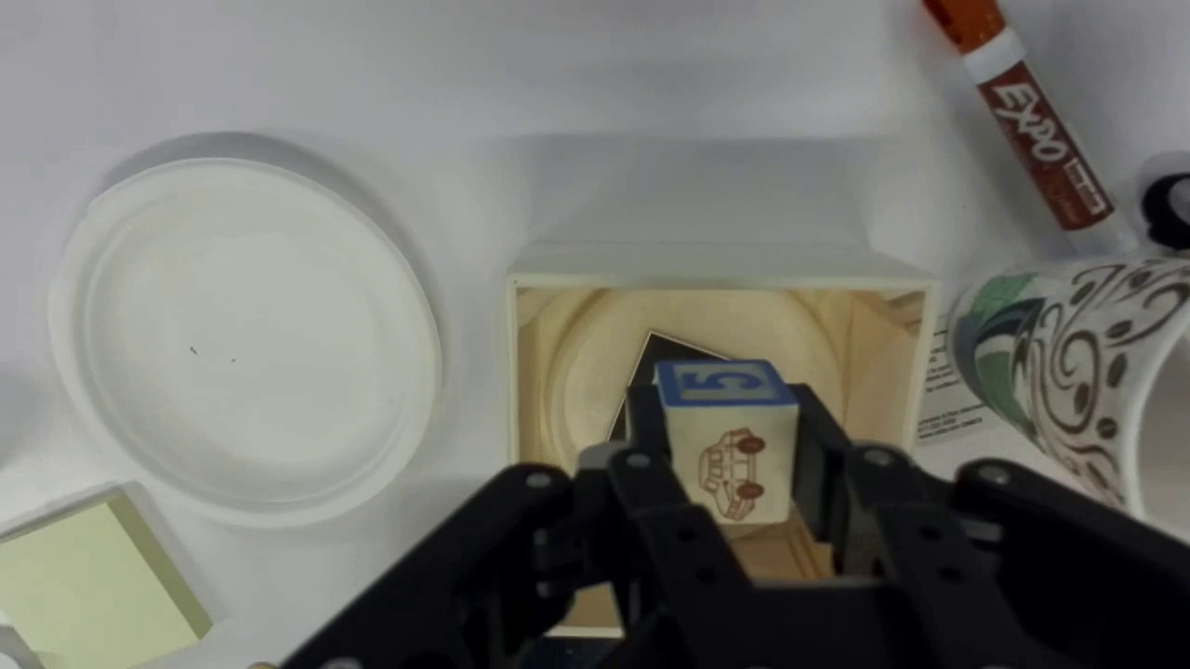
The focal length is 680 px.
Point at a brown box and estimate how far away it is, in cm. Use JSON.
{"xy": [720, 270], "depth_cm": 21.6}
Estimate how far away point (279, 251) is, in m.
0.265
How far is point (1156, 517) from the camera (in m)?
0.210
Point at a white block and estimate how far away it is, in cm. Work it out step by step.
Position in the image: (735, 464)
Edges: (726, 361), (728, 524)
Size in pixels = √((728 − 726)² + (524 − 361)²) = 163 px
True size ≈ 4.0 cm
Depth = focal length × true size ÷ size in pixels = 680 × 4.0 ÷ 163 = 16.7 cm
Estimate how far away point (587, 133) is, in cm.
25.2
